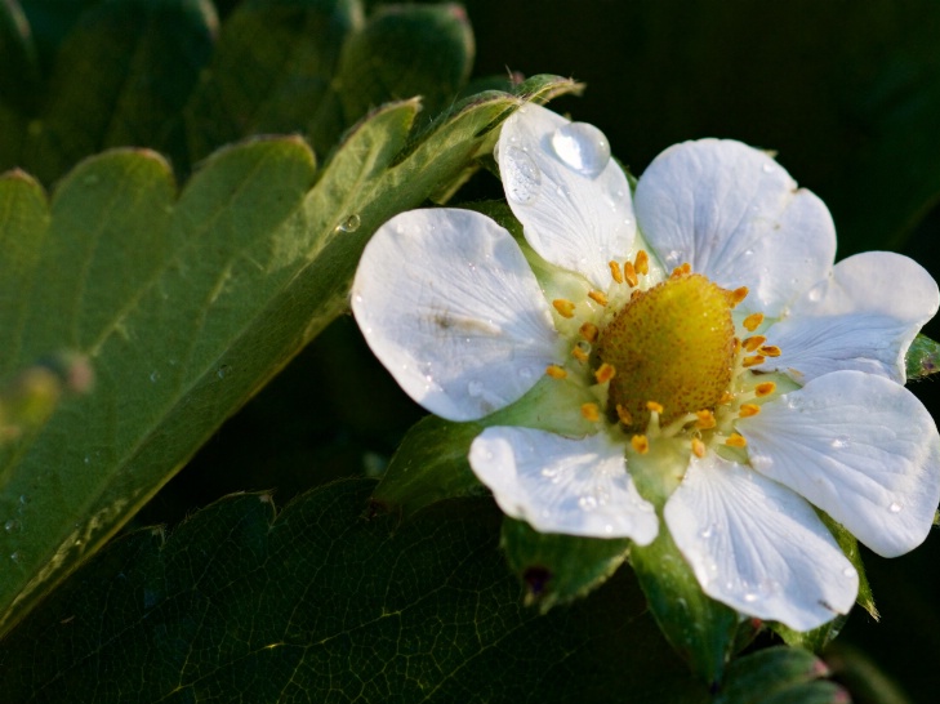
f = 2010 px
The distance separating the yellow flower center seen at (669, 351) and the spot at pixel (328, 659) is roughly 2 centimeters.
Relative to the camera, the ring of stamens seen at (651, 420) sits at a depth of 9 centimeters.
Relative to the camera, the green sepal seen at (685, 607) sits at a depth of 8 centimeters.
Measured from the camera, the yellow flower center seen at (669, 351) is 9 centimeters away.
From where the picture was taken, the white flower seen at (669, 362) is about 9 centimeters away.
